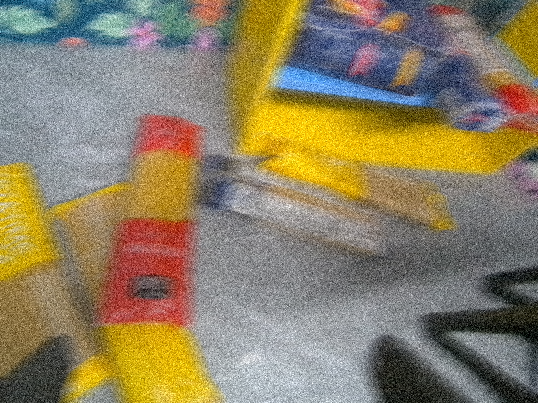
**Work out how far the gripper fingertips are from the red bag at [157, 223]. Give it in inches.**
About 10.5 inches

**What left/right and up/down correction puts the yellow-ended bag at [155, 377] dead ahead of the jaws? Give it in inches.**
Left by 2.4 inches / down by 7.6 inches

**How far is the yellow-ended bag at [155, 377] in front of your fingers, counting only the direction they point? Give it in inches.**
About 4.6 inches

